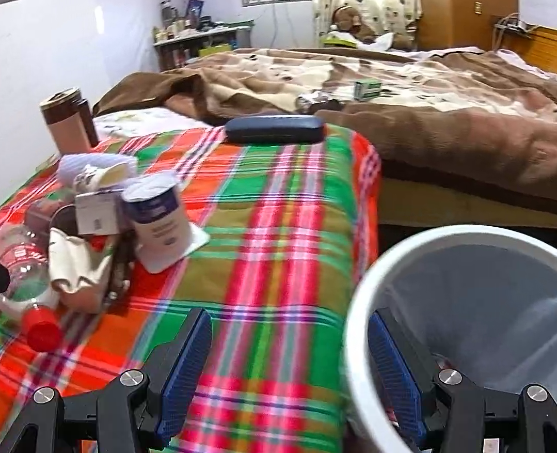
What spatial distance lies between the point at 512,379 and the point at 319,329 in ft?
0.741

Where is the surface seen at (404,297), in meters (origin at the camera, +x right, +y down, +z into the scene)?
(0.105, 0.059, 0.247)

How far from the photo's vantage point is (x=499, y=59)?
1258 millimetres

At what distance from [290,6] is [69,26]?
5.847ft

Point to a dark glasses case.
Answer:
(275, 129)

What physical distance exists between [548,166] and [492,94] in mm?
512

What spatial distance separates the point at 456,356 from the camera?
26.6cm

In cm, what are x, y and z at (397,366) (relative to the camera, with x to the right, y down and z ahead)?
(3.5, 4.1, 8.2)

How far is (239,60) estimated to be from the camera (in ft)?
4.581

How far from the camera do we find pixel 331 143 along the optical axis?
42.2cm

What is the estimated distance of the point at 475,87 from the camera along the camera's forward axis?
0.991 m

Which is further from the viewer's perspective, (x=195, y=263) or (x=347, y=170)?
(x=347, y=170)

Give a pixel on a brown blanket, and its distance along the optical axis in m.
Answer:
(475,126), 0.587 m

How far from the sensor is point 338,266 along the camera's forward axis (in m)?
0.237

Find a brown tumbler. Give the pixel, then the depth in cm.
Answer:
(62, 121), 45.3 cm

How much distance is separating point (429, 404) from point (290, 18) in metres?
2.889

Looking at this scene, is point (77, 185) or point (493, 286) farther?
point (77, 185)

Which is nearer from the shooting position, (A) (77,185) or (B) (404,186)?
(A) (77,185)

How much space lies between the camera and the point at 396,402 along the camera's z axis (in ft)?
0.262

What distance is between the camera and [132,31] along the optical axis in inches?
71.66
